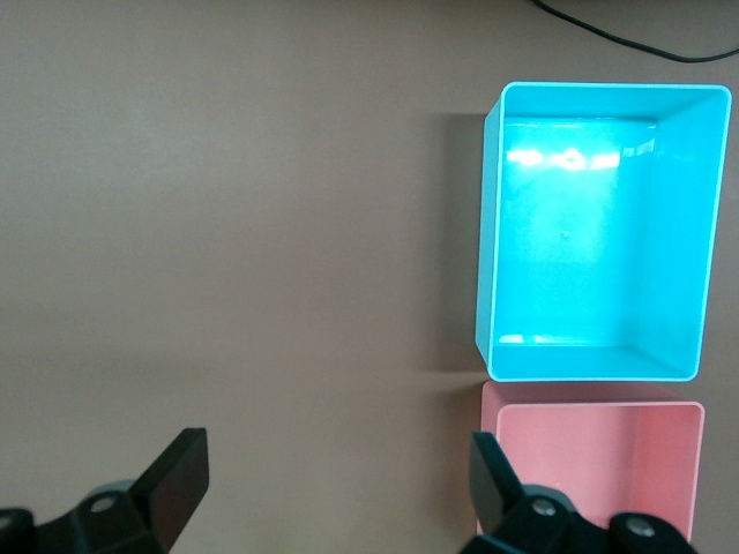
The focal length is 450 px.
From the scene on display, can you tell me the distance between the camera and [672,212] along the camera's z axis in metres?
0.53

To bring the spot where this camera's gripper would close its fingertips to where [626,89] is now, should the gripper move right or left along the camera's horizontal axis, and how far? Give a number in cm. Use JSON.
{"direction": "right", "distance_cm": 27.2}

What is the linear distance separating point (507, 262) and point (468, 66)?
9.79 inches

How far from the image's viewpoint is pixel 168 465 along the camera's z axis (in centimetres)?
12.4

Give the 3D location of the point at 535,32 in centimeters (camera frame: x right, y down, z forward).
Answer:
(19.8, -29.9, 53.8)

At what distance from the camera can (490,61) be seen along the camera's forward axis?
1.779 feet

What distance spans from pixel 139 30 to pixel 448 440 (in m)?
0.65

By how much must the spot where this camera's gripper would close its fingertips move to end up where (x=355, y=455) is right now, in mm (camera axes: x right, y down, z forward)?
(-13, 183, 450)

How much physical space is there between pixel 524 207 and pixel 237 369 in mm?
431

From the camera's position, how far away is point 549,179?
1.855 feet

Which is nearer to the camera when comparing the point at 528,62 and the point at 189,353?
the point at 528,62

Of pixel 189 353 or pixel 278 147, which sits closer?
pixel 278 147

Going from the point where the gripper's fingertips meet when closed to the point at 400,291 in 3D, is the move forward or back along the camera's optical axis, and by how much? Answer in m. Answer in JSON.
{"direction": "forward", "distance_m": 0.418}

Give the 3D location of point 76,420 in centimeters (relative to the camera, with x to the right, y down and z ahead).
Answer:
(-40.0, 19.2, 59.9)

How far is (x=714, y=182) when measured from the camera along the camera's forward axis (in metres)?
0.47

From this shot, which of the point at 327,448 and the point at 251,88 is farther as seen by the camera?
the point at 327,448

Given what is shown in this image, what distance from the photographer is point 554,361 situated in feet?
1.77

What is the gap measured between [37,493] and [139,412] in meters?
0.19

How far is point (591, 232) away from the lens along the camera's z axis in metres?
0.58

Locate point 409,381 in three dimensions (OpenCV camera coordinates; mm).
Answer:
(50, 138, 599)

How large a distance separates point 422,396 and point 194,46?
0.53m

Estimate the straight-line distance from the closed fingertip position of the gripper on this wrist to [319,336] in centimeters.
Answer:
42.9

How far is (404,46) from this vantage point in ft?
1.76

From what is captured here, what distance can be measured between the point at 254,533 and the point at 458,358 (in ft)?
1.25

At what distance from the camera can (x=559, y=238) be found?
576mm
